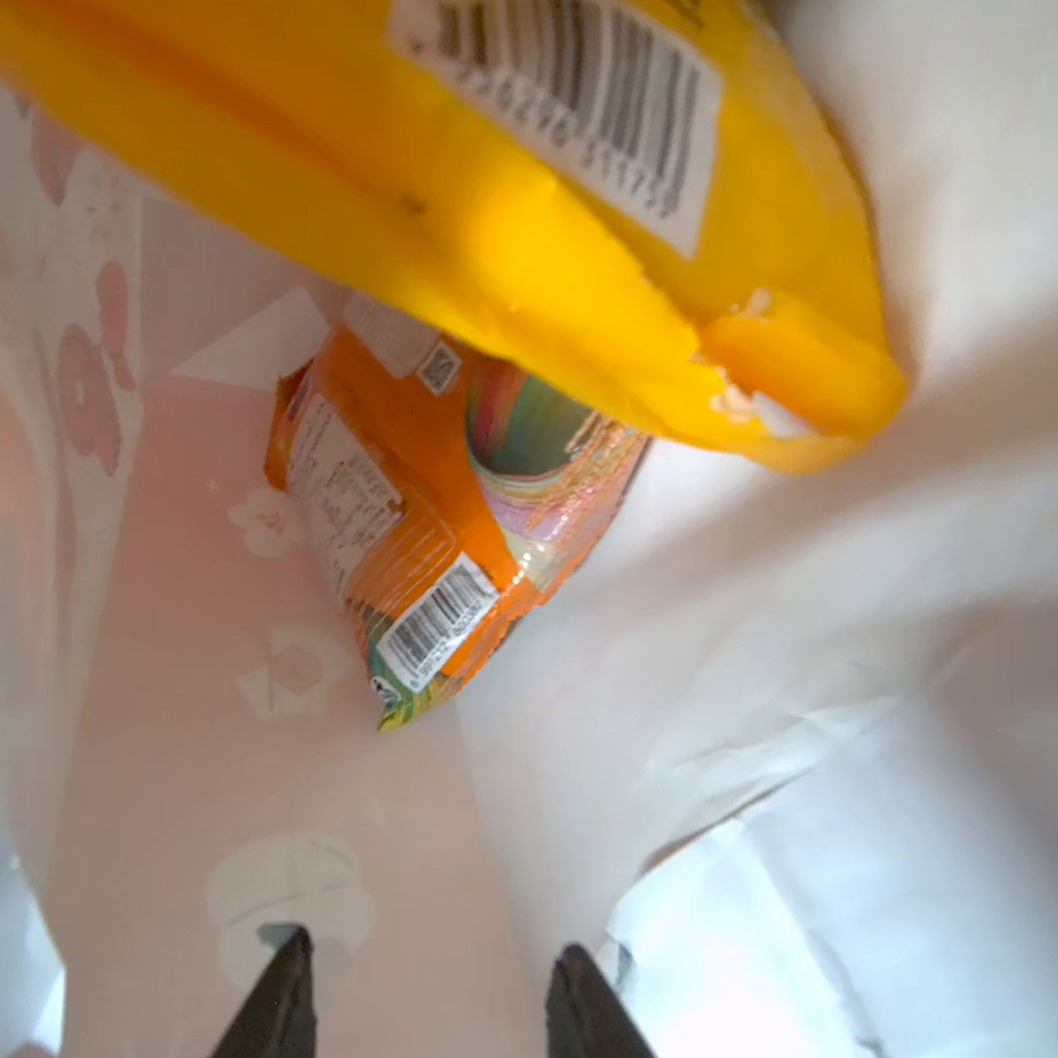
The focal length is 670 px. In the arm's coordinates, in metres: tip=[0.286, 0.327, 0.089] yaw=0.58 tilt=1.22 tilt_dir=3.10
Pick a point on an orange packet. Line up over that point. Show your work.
Orange packet: pixel (426, 516)
Going straight down, the gripper lands at: (806, 895)
Gap right in the image ≈ -0.084 m
Gap up in the image ≈ 0.083 m
Image right, in the arm's axes = (cos(yaw), sin(yaw)) = (cos(0.58), sin(0.58)) = (0.836, 0.548)
Image up, in the arm's axes = (-sin(yaw), cos(yaw)) = (-0.548, 0.836)
Move = gap right × image right + gap up × image up = -0.084 × (0.836, 0.548) + 0.083 × (-0.548, 0.836) = (-0.116, 0.023) m
New position = tip + move = (0.286, 0.327) + (-0.116, 0.023) = (0.170, 0.350) m
Distance to move = √((-0.116)² + 0.023²) = 0.118 m
Lined up before the move (within 0.02 m)? 0.118 ≥ 0.02, so no
